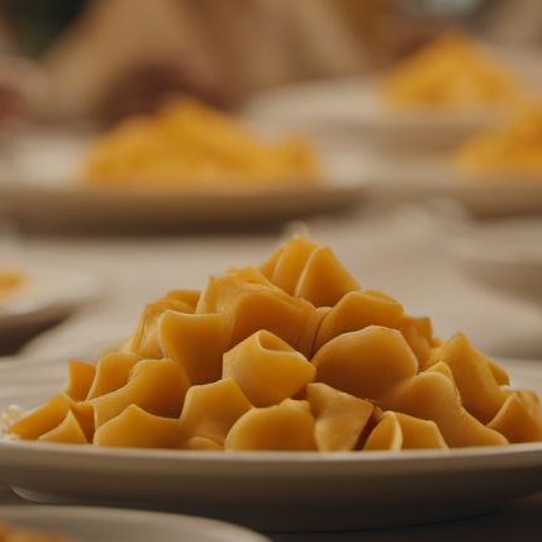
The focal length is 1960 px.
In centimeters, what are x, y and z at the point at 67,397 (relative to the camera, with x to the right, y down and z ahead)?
(-10, 6, 95)

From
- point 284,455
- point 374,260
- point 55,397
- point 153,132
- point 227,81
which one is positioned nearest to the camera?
point 284,455

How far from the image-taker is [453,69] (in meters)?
3.37

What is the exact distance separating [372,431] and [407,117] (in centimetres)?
220

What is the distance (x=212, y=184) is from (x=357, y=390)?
1376 mm

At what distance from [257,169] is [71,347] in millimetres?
977

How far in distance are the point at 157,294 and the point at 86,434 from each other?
83cm

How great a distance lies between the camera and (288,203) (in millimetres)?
2245

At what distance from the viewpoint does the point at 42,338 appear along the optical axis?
4.97ft

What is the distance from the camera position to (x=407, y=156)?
308 centimetres

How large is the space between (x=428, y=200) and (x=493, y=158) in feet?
0.32

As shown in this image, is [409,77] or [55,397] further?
[409,77]

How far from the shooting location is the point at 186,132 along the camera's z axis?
2.37 meters

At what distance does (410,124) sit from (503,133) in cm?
68

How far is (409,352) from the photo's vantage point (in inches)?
35.2

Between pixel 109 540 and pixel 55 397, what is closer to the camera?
pixel 109 540

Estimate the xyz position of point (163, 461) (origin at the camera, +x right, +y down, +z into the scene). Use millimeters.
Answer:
(-45, 80, 824)

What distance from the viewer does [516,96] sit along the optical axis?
3.36 metres

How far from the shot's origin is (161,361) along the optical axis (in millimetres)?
903

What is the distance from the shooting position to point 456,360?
93cm

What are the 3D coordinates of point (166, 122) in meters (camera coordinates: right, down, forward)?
(-0.13, -0.18, 2.42)

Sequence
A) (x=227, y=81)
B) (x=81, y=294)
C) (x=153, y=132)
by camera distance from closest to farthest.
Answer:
(x=81, y=294), (x=153, y=132), (x=227, y=81)
